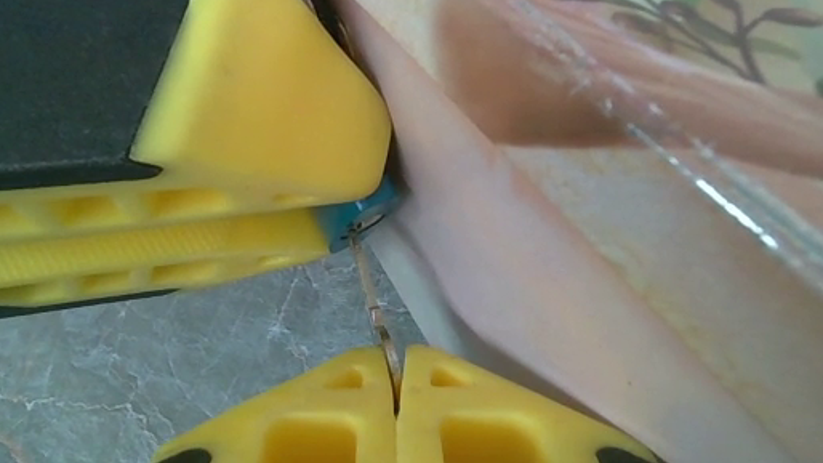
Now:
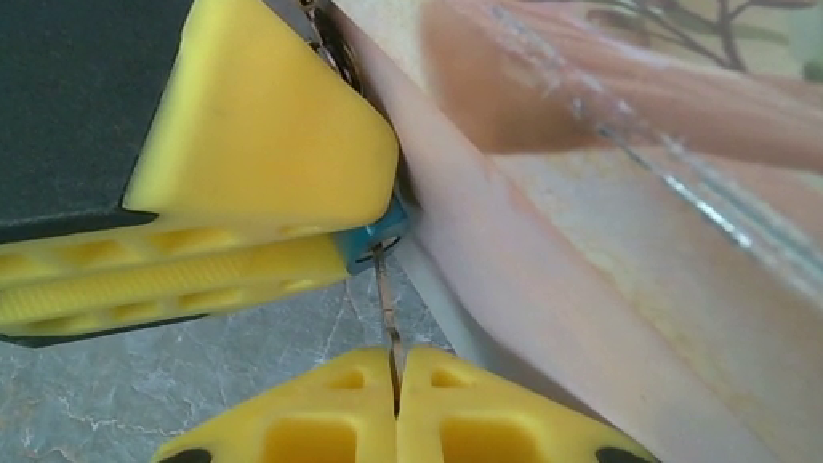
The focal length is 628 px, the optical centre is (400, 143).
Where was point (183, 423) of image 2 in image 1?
[129, 397]
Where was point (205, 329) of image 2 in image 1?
[153, 303]
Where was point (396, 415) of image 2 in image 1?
on the gripper
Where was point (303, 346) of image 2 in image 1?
[256, 315]
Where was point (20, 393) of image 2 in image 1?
out of view
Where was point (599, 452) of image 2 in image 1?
on the gripper
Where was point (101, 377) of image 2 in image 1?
[36, 355]
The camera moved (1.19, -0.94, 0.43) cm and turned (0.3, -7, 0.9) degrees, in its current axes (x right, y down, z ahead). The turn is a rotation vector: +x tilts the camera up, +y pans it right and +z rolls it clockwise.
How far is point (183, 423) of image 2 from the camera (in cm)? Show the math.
Match in image 1: (129, 397)
Lens distortion: small
Without the rotation = (129, 397) rotated by (-0.3, 7, -0.9) degrees = (219, 393)
Disparity in x = 219 − 183 = 36 px
Pixels from centre = 219 − 400 = -181 px
Depth = (focal length × move right − pixels from centre × move ahead) ÷ disparity = (628 × 1.19 − (-181) × 0.43) ÷ 36 = (747.32 − (-77.83)) ÷ 36 = 825.15 ÷ 36 = 22.9 cm
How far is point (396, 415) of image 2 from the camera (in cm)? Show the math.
Match in image 1: it moves with the camera, so can't triangulate
Estimated depth ≈ 7.1 cm
